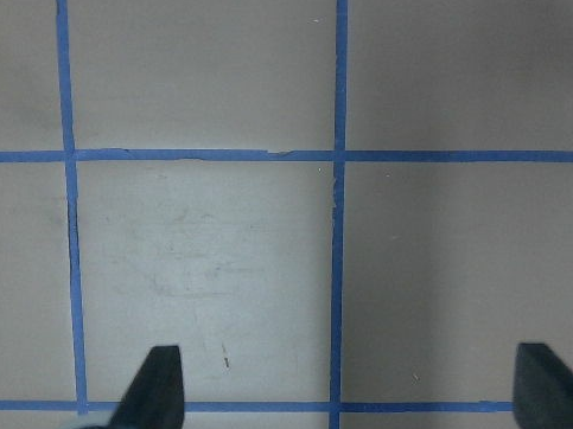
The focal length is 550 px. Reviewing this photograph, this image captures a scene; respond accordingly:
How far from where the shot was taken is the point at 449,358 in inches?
19.67

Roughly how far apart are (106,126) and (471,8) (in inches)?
13.29

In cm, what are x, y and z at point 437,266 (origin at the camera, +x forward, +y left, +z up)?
(49.6, -13.7, -4.7)

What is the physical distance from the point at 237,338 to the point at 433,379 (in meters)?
0.18

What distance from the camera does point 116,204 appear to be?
0.50 m

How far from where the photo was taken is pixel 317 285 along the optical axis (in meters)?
0.50

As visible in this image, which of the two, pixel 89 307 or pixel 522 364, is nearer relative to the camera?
pixel 522 364

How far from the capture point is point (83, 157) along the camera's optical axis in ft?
1.63

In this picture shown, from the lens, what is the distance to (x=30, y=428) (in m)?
0.51

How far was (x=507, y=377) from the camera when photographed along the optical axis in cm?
49.9

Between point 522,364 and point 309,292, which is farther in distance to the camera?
point 309,292

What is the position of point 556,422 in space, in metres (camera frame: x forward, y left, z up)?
(0.114, -0.057, -0.044)

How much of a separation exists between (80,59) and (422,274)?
0.36 m

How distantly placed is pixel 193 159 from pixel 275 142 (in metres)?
0.07

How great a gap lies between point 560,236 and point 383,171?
0.563ft

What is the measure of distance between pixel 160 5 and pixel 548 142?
0.36 m

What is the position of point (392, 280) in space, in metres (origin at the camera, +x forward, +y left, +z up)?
(0.497, -0.096, -0.060)

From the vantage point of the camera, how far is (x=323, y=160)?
0.49m

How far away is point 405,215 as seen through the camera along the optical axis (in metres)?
0.49

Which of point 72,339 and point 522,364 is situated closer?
point 522,364

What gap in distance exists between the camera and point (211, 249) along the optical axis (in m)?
0.50
